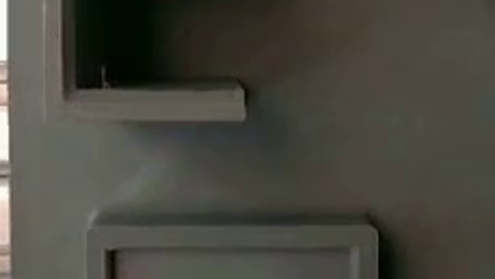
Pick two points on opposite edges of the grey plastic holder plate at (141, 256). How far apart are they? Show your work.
Physical span: about 5.7 cm
Edge pixels: (87, 261), (377, 261)
Span in the image = 377 - 87 = 290 px
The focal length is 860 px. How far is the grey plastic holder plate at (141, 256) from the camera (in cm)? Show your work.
Depth = focal length * physical span / span in the image = 860 * 5.7 / 290 = 16.9 cm
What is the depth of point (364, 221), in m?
0.176
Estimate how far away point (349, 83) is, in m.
0.180
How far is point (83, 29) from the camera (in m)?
0.147
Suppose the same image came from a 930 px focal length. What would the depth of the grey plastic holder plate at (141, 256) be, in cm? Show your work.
Depth = focal length * physical span / span in the image = 930 * 5.7 / 290 = 18.3 cm
